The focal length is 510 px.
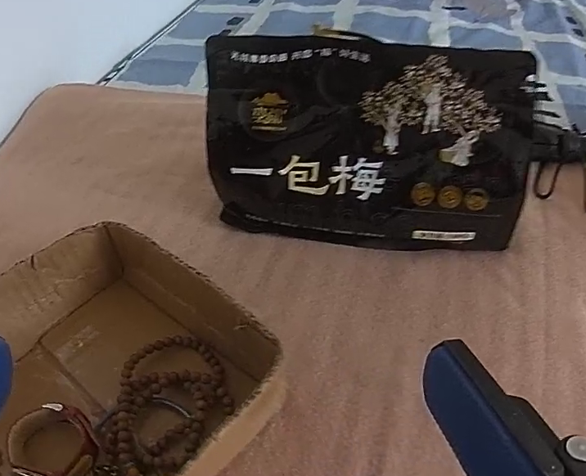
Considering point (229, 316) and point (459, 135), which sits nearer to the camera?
point (229, 316)

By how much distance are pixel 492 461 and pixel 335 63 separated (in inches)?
11.34

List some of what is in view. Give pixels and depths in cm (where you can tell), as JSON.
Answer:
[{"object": "long brown bead necklace", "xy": [169, 401]}, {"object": "shallow cardboard box", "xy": [187, 277], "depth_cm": 29.5}, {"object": "black snack bag", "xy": [373, 147], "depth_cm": 34.9}, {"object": "watch", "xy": [54, 450], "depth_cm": 26.1}]

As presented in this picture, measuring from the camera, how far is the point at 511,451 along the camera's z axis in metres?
0.08

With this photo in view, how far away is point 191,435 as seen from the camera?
263 millimetres

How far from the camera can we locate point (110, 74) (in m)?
0.65

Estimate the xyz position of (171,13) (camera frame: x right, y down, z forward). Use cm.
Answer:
(-20.4, -39.1, 79.6)

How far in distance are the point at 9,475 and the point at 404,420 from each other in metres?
0.24

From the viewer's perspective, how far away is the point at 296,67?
33.0 centimetres

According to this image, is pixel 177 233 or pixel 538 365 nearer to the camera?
pixel 538 365

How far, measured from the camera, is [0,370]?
96 mm

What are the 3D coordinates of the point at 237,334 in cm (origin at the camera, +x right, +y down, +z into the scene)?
(-3.1, 5.6, 28.4)

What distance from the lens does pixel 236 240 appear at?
1.290ft

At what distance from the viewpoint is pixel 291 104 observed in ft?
1.12

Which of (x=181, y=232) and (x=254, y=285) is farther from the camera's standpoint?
(x=181, y=232)

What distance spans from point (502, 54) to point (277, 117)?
0.533 feet

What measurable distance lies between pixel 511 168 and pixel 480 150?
0.03 m

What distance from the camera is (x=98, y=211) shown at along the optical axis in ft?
1.38
